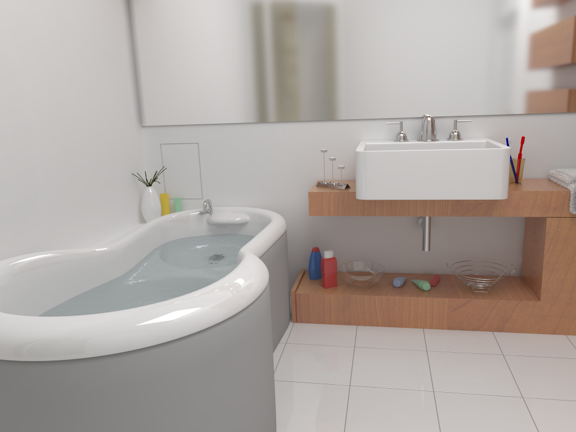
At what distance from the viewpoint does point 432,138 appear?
8.35 ft

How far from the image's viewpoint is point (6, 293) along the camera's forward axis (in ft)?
5.47

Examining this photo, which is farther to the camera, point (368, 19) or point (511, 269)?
point (511, 269)

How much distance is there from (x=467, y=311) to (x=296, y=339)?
861mm

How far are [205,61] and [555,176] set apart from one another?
192 cm

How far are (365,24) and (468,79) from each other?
599 millimetres

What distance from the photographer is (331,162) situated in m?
2.79

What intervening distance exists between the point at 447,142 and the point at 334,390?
1336 millimetres

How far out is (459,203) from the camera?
2.36 metres

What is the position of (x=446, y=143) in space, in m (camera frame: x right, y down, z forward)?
(0.80, -0.37, 2.52)

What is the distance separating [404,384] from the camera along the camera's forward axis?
2.05 metres

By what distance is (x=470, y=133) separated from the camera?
2615 millimetres

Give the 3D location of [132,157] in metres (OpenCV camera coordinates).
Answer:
(-0.88, -0.33, 2.83)

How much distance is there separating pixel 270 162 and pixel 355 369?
1253mm

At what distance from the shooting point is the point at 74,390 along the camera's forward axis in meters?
1.19

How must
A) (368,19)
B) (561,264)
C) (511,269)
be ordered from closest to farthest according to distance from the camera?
1. (561,264)
2. (368,19)
3. (511,269)

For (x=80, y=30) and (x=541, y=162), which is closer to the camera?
(x=80, y=30)

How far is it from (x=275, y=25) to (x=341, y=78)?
0.46m

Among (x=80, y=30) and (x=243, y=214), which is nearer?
(x=80, y=30)

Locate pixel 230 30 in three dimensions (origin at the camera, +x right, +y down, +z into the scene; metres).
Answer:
(-0.31, -1.01, 2.71)

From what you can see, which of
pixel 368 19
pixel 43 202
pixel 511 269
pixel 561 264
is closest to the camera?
pixel 43 202

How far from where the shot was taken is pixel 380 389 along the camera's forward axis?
2022 mm

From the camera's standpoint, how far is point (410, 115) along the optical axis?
2.64 metres
